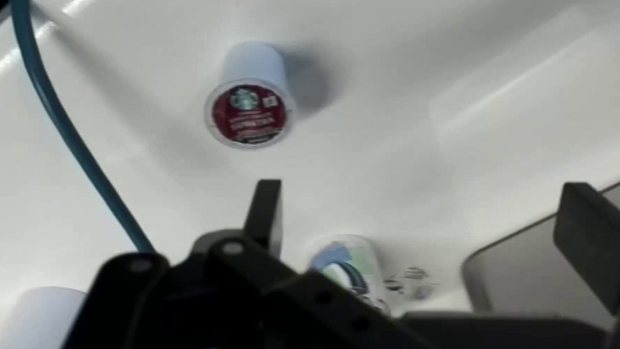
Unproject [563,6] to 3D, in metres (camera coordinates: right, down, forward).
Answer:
(0.147, -0.097, 0.288)

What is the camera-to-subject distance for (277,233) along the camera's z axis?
14.2 centimetres

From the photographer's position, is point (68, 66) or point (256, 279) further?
point (68, 66)

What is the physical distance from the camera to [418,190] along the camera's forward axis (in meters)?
0.398

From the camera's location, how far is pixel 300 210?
408 millimetres

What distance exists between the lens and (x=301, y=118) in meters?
0.339

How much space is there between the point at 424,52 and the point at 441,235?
0.192 meters

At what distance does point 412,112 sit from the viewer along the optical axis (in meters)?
0.340

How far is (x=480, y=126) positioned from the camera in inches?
13.94

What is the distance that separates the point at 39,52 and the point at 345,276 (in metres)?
0.259

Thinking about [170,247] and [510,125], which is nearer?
[510,125]

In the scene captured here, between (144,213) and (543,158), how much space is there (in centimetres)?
30.7

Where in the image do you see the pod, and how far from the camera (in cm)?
[252,97], 26.2 cm

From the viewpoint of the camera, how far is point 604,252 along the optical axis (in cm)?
13.3

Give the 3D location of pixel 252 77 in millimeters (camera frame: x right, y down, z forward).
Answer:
(-29, -49, 257)

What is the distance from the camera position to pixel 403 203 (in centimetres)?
41.0

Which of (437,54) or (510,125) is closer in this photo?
(437,54)

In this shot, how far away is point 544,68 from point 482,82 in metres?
0.039
